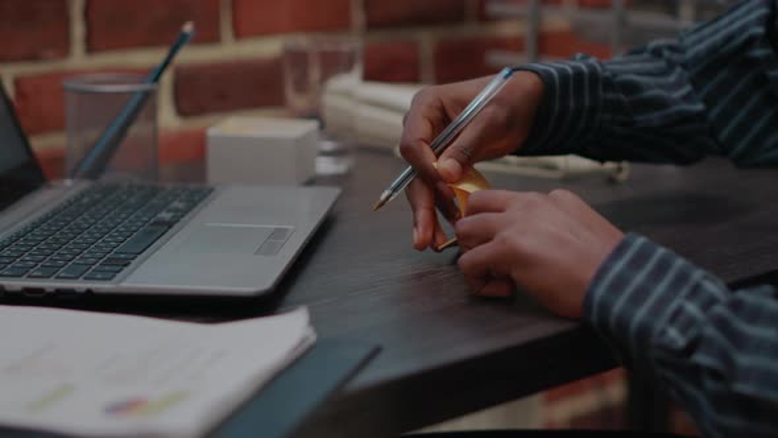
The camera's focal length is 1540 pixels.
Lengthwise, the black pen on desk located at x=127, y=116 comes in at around 16.1 centimeters.
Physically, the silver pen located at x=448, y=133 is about 14.6 centimeters in length.
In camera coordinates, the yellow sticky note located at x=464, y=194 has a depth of 110.8 centimeters.
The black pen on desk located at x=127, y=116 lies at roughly 131.3 centimeters from the camera.
